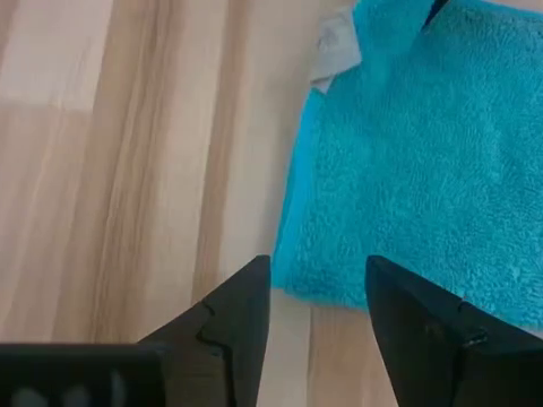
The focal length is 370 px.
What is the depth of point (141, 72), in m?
0.137
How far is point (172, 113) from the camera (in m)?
0.136
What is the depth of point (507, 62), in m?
0.163
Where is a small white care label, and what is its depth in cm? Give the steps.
Location: (339, 51)
Opposite edges: (317, 46), (360, 54)
Size in the image = √((360 - 317)² + (54 - 46)²) = 44 px
Actual size ≈ 1.8 cm
Distance from the camera = focal length · actual size / size in the image = 370 · 1.8 / 44 = 15.1 cm
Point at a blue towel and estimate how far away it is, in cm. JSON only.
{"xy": [467, 167], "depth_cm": 15.0}
